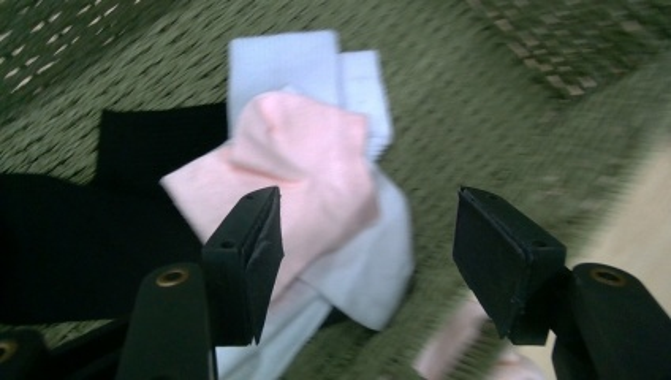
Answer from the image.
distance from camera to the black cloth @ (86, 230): 18.2 centimeters.
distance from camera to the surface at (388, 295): 19.7 centimeters.
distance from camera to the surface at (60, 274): 18.3 centimeters.
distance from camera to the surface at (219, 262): 6.9 centimeters.
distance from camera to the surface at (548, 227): 14.0 centimeters.
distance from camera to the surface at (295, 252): 18.0 centimeters.
